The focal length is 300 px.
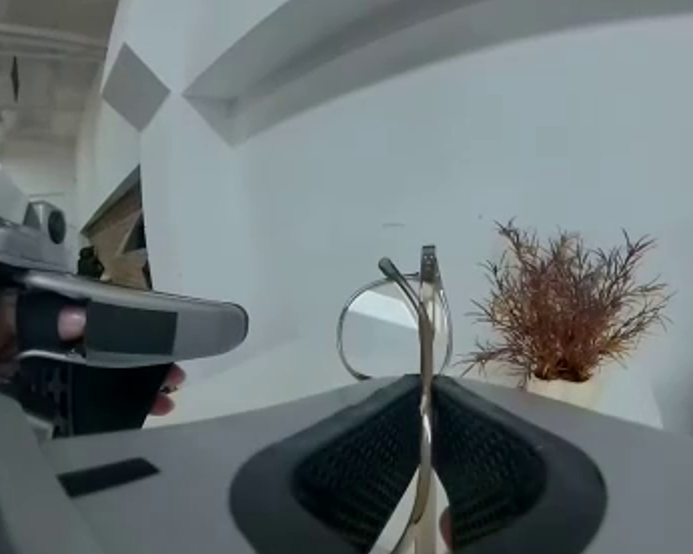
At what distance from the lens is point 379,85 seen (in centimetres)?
51.5

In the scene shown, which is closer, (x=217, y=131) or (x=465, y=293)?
(x=465, y=293)

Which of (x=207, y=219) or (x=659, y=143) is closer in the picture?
(x=659, y=143)

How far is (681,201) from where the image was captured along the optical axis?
23.4cm

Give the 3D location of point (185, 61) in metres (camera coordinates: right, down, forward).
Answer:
(-0.514, -0.596, 0.751)

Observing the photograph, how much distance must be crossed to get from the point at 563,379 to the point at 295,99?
30.82 inches

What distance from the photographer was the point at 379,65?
0.505m

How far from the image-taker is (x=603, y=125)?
0.926ft

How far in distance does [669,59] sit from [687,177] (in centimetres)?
17.7

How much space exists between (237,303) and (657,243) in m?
1.022

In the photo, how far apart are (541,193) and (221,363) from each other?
0.964 meters

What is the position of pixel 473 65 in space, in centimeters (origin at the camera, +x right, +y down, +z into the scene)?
(19.1, -34.7, 38.6)

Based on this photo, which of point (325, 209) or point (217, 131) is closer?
point (325, 209)

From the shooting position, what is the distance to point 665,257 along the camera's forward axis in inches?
10.53

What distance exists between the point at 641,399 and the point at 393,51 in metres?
0.738

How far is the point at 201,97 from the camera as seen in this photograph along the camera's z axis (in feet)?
2.680

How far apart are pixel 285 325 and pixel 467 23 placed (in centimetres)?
83.8

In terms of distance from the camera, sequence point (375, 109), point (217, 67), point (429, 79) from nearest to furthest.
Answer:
point (429, 79) < point (375, 109) < point (217, 67)

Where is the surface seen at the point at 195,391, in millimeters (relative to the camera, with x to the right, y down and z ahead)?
(-317, 237, 628)

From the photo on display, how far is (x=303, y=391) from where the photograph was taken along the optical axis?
22.82 inches

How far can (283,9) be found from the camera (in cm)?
45.9

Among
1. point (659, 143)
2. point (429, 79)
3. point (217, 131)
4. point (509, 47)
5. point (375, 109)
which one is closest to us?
point (659, 143)

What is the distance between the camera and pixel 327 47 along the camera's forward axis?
0.582 metres
